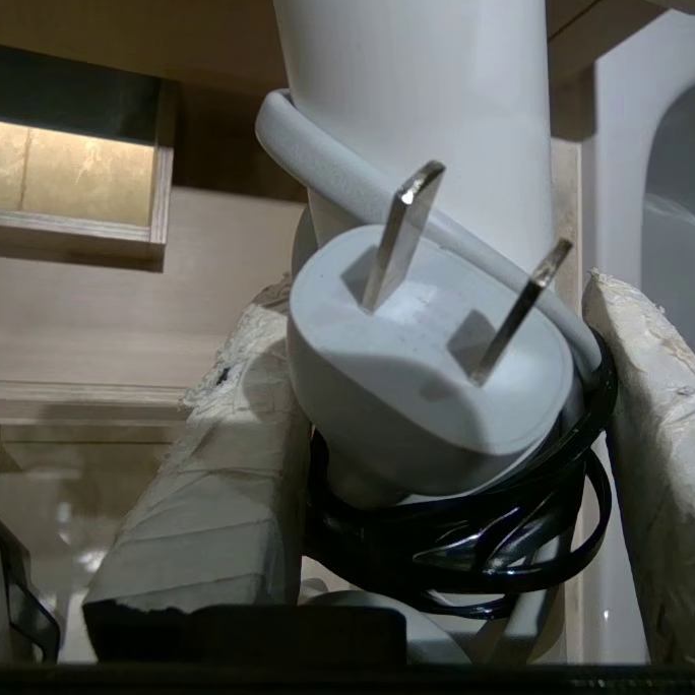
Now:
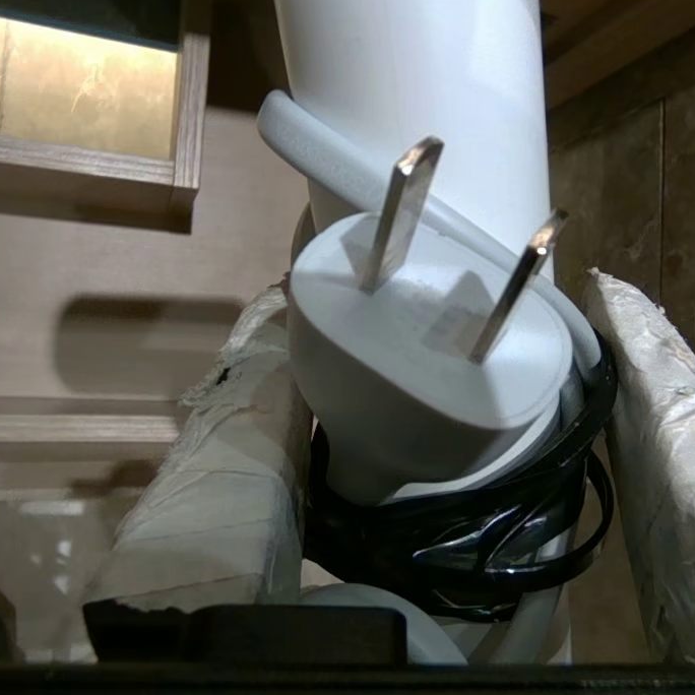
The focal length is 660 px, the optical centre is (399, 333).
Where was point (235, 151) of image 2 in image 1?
[194, 216]
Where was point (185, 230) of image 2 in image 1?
[158, 270]
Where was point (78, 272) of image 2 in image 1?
[85, 298]
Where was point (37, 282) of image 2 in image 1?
[57, 305]
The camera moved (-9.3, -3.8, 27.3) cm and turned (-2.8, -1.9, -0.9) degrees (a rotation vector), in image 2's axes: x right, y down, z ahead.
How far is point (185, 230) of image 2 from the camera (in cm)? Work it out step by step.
Same point in image 1: (158, 270)
Lens distortion: small
Corrected for the turn = (158, 270) rotated by (2.8, 1.9, 0.9) degrees = (182, 235)
Shift in y = 235 - 230 = 5 px, too small to triangulate
Depth ~ 57.7 cm
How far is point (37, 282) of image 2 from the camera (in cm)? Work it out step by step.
Same point in image 1: (57, 305)
Lens distortion: small
Corrected for the turn = (57, 305) rotated by (2.8, 1.9, 0.9) degrees = (84, 268)
Shift in x = 84 - 37 = 47 px
Pixels from centre = 84 - 399 = -315 px
Depth = (focal length * move right - pixels from centre * move ahead) / shift = (660 * (-9.3) - (-315) * 27.3) / 47 = (-6138 - (-8599.5)) / 47 = 2461.5 / 47 = 52.4 cm
